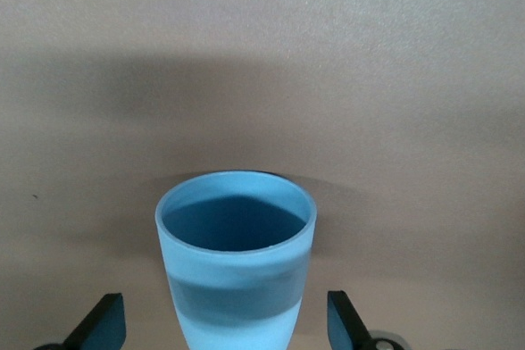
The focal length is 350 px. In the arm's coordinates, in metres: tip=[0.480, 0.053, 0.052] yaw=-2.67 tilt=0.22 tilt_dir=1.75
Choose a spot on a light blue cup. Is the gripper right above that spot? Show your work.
Light blue cup: at (236, 229)
Where the gripper would land: (227, 294)
Offset right in the image: about -0.001 m
Offset up in the image: about 0.005 m
Image right, in the arm's axes = (cos(yaw), sin(yaw)) = (cos(-2.67), sin(-2.67)) = (-0.891, -0.454)
Image up, in the arm's axes = (-sin(yaw), cos(yaw)) = (0.454, -0.891)
Move = offset right * image right + offset up * image up = -0.001 * (-0.891, -0.454) + 0.005 * (0.454, -0.891) = (0.003, -0.004) m
Target = tip + move = (0.480, 0.053) + (0.003, -0.004) = (0.483, 0.049) m
Distance to move = sqrt(0.003^2 + (-0.004)^2) = 0.005 m
Lined up (within 0.02 m)? 0.005 < 0.02, so yes
